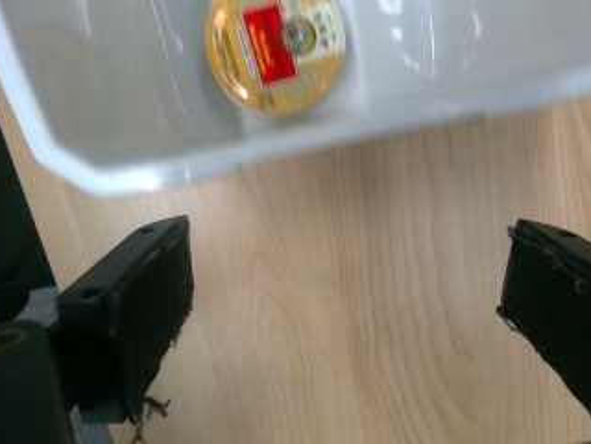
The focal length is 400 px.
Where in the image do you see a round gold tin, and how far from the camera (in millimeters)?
(276, 50), 197 millimeters

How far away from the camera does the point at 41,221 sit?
0.242 meters

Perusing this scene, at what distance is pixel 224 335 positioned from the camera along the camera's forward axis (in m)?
0.266

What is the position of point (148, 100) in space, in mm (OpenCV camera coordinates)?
(-83, -69, 229)

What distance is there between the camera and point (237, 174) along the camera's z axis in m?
0.241

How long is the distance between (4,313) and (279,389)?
0.375 meters

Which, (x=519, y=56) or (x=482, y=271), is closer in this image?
(x=519, y=56)

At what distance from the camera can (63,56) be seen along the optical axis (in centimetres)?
22.3

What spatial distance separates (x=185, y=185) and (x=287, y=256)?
0.075m

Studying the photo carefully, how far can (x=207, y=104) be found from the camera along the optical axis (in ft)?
0.755

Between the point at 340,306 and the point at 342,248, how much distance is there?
0.130 ft

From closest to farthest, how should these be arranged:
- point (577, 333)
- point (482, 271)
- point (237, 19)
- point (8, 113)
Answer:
point (577, 333) < point (237, 19) < point (8, 113) < point (482, 271)

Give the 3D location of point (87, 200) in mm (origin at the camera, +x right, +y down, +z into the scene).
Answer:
(-123, -13, 241)

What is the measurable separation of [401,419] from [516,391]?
0.086 metres

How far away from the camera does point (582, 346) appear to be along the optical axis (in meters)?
0.072

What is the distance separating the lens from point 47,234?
0.244 metres

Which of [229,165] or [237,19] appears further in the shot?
[229,165]

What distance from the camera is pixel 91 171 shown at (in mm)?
237
